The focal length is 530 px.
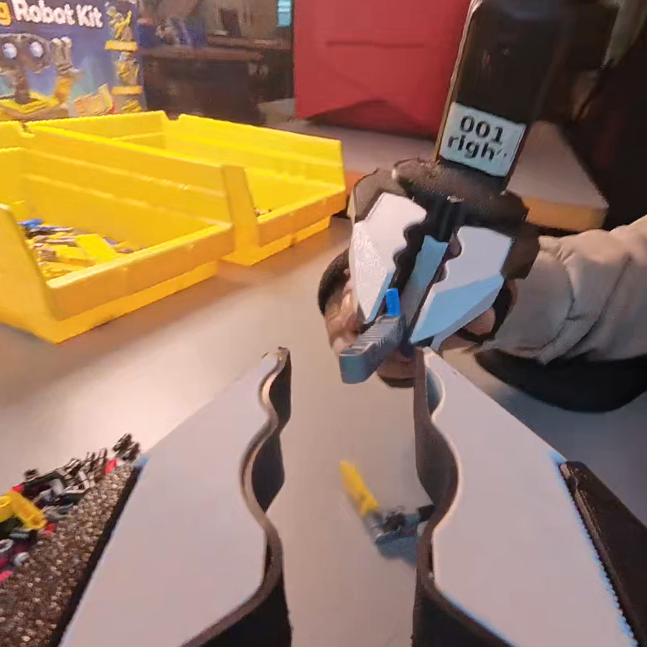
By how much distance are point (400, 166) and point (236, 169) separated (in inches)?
10.84

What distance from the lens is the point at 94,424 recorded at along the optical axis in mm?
331

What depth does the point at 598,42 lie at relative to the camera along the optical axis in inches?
199.62

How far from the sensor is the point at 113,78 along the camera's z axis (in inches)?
29.16

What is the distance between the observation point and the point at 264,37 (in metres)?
5.004

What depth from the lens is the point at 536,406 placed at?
0.374 meters

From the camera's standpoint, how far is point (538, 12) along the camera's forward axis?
0.798ft

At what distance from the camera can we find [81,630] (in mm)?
63

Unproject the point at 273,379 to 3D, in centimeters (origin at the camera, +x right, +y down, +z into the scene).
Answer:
(-1.1, 1.4, 12.1)

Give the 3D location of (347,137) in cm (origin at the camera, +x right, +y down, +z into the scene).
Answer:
(5.2, -33.0, 105.6)

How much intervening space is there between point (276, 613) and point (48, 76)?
2.429ft

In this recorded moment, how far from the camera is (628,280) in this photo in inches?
14.48

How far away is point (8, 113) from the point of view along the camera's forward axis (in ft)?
2.120

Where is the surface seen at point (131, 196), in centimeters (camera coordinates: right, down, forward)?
(-19.1, -12.1, 58.8)
